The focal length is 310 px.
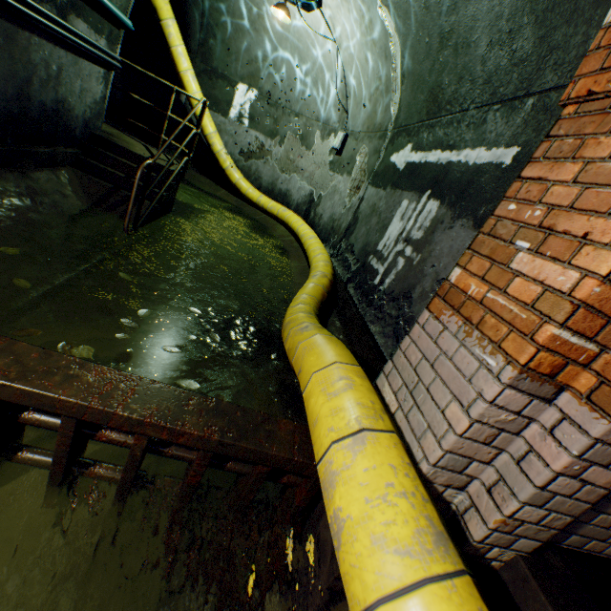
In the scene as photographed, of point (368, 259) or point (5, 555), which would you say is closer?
point (5, 555)

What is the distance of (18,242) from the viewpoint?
2.93m

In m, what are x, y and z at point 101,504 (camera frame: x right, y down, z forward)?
(-1.08, 1.06, 1.62)

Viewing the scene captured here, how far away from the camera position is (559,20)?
7.25 feet

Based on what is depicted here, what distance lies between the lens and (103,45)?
4.37 meters

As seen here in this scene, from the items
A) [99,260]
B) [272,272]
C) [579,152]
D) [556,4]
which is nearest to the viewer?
[579,152]

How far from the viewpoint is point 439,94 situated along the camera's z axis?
3855mm

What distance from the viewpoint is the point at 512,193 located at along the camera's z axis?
1.45m

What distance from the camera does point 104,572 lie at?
1.41 metres

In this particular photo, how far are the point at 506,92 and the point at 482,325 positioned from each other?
103 inches

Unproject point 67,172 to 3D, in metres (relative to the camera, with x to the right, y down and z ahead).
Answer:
(-3.37, -1.89, 4.32)

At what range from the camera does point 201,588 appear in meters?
1.41

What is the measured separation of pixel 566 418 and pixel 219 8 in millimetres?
10482

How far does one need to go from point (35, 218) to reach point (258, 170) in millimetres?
7036

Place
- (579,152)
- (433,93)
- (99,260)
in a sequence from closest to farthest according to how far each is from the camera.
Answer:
(579,152) → (99,260) → (433,93)

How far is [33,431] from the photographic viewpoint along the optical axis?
177cm

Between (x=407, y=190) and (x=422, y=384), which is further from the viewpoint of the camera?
(x=407, y=190)

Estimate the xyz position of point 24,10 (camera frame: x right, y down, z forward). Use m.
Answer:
(-2.69, -2.82, 2.93)

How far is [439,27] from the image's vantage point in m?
3.68

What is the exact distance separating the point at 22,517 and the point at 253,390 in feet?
5.09

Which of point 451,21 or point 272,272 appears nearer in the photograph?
point 451,21

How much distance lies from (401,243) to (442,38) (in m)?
2.50

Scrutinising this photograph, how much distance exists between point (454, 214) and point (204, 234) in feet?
16.0
